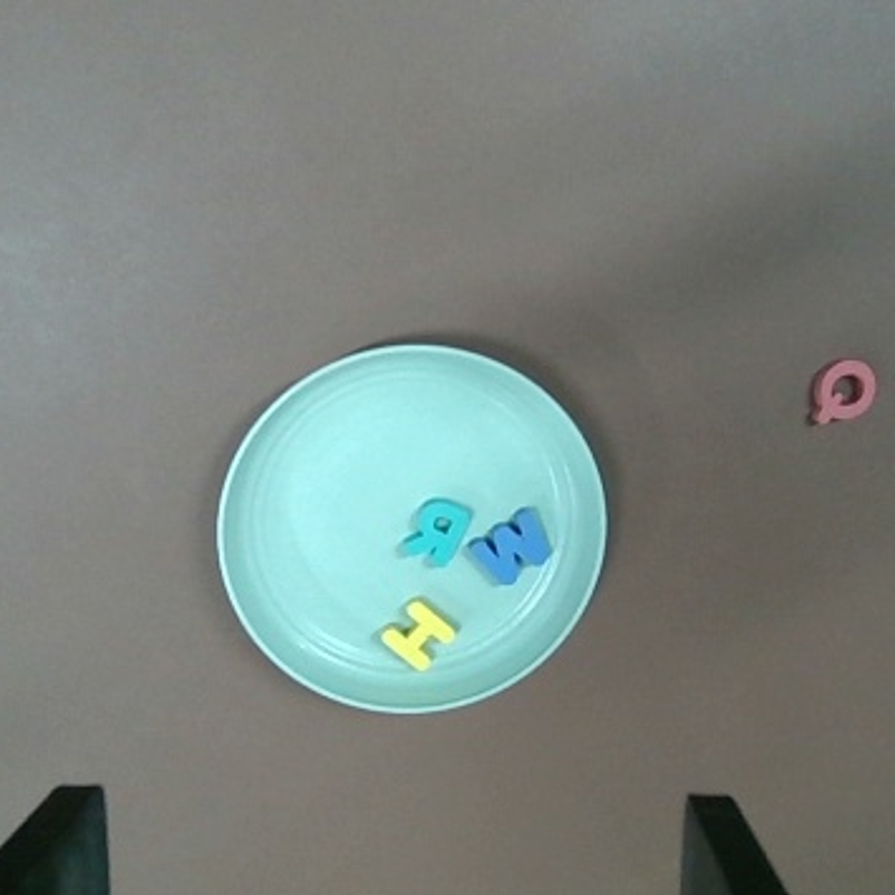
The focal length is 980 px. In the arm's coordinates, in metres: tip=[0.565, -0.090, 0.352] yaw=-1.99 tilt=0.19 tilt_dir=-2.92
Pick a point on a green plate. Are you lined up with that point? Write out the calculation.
Green plate: pixel (392, 427)
Where the gripper would land: (361, 436)
Error right in the picture ≈ 0.016 m
Error up in the picture ≈ 0.004 m
Picture right, in the arm's axes = (cos(yaw), sin(yaw)) = (cos(-1.99), sin(-1.99)) = (-0.407, -0.913)
Picture up, in the arm's axes = (-sin(yaw), cos(yaw)) = (0.913, -0.407)
Move = error right · picture right + error up · picture up = 0.016 · (-0.407, -0.913) + 0.004 · (0.913, -0.407) = (-0.003, -0.016) m
New position = tip + move = (0.565, -0.090) + (-0.003, -0.016) = (0.562, -0.106) m
Length of the move = √((-0.003)² + (-0.016)²) = 0.016 m
Lined up (within 0.02 m)? 0.016 < 0.02, so yes
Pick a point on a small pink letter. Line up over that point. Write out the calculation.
Small pink letter: pixel (835, 407)
Where the gripper would land: (361, 436)
Error right in the picture ≈ 0.258 m
Error up in the picture ≈ 0.006 m
Picture right, in the arm's axes = (cos(yaw), sin(yaw)) = (cos(-1.99), sin(-1.99)) = (-0.407, -0.913)
Picture up, in the arm's axes = (-sin(yaw), cos(yaw)) = (0.913, -0.407)
Move = error right · picture right + error up · picture up = 0.258 · (-0.407, -0.913) + 0.006 · (0.913, -0.407) = (-0.100, -0.238) m
New position = tip + move = (0.565, -0.090) + (-0.100, -0.238) = (0.465, -0.328) m
Length of the move = √((-0.100)² + (-0.238)²) = 0.258 m
Already lined up (within 0.02 m)? 0.258 ≥ 0.02, so no
